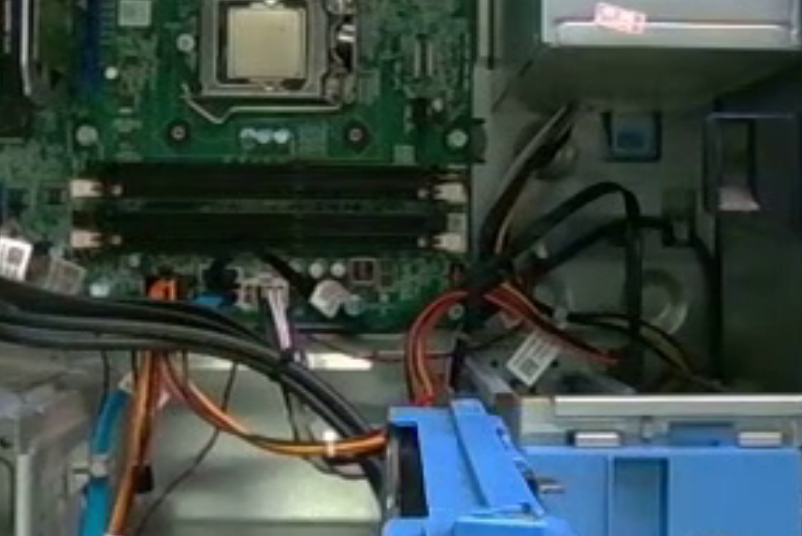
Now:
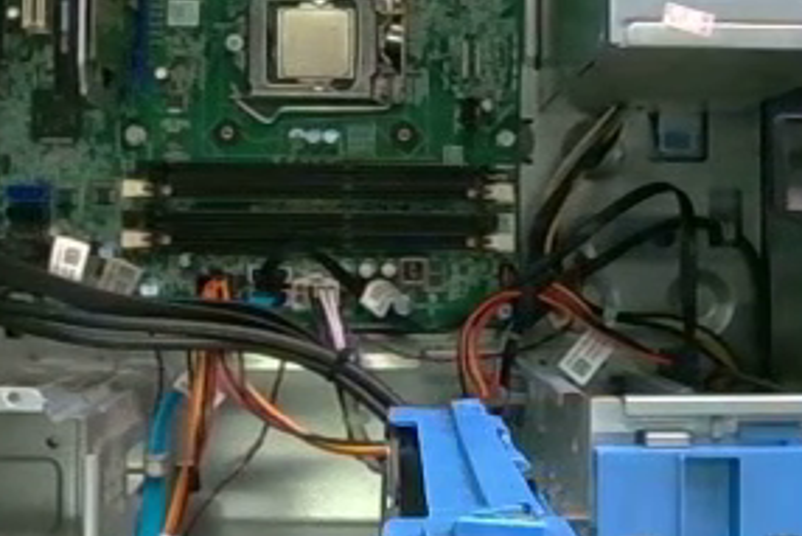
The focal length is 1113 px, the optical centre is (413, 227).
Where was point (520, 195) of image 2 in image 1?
[471, 194]
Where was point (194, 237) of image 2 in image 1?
[145, 237]
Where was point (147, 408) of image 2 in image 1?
[92, 408]
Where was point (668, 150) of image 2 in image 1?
[621, 149]
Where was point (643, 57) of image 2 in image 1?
[575, 56]
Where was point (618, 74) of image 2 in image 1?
[555, 73]
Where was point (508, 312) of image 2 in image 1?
[460, 313]
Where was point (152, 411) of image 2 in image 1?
[97, 411]
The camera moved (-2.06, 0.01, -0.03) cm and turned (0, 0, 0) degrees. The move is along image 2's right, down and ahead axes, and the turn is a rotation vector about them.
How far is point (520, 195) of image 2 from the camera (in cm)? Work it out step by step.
Same point in image 1: (471, 194)
Lens distortion: small
Without the rotation = (471, 194) rotated by (0, 0, 0) degrees = (471, 194)
Parallax in x = 471 - 520 = -49 px
Pixels from centre = 471 - 413 = 58 px
Depth = (focal length * move right - pixels from centre * move ahead) / parallax = (1113 * (-2.06) - 58 * (-0.03)) / (-49) = (-2292.78 - (-1.74)) / (-49) = -2291.04 / (-49) = 46.8 cm
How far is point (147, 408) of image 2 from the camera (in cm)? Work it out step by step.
Same point in image 1: (92, 408)
Lens distortion: small
Without the rotation = (92, 408) rotated by (0, 0, 0) degrees = (92, 408)
Parallax in x = 92 - 147 = -55 px
Pixels from centre = 92 - 413 = -321 px
Depth = (focal length * move right - pixels from centre * move ahead) / parallax = (1113 * (-2.06) - (-321) * (-0.03)) / (-55) = (-2292.78 - 9.63) / (-55) = -2302.41 / (-55) = 41.9 cm
